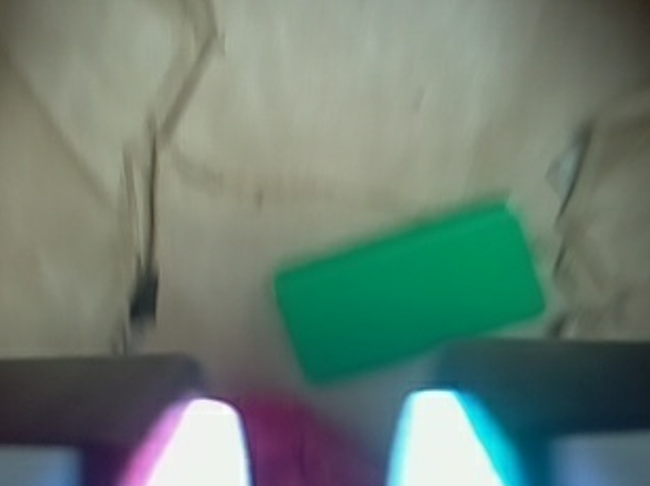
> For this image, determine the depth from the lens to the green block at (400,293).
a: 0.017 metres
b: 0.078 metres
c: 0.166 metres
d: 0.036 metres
c
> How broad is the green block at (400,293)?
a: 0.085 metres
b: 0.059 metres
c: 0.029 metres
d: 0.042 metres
c
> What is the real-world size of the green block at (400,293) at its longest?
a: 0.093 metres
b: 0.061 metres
b
